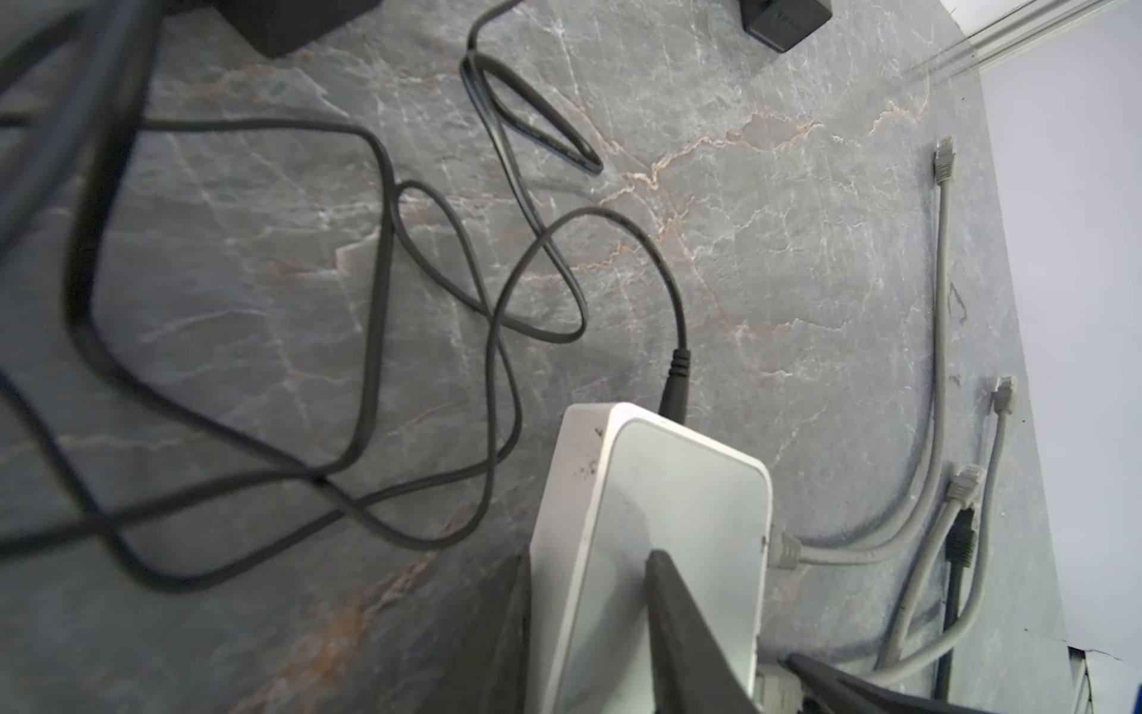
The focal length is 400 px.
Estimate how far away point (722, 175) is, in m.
0.17
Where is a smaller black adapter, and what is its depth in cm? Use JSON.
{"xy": [779, 25], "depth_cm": 18.9}
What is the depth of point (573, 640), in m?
0.08
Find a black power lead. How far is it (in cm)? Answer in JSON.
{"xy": [101, 202], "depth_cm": 6.9}
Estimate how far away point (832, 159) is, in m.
0.23
